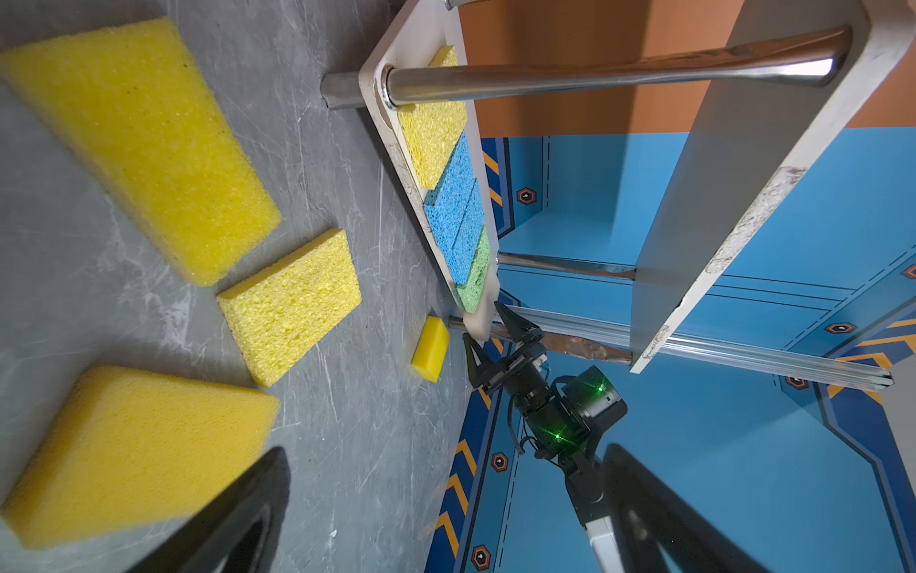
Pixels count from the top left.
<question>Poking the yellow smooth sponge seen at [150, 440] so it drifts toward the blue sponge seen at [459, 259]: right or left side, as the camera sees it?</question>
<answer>Left.</answer>
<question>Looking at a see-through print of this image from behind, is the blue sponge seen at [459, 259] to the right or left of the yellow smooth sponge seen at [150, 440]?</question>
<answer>Left.</answer>
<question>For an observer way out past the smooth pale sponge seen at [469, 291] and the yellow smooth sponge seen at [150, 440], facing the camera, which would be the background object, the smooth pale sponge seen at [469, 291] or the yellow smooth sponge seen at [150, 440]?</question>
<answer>The yellow smooth sponge.</answer>
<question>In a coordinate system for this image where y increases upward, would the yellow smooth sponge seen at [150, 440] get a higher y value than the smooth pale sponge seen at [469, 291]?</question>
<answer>No.</answer>
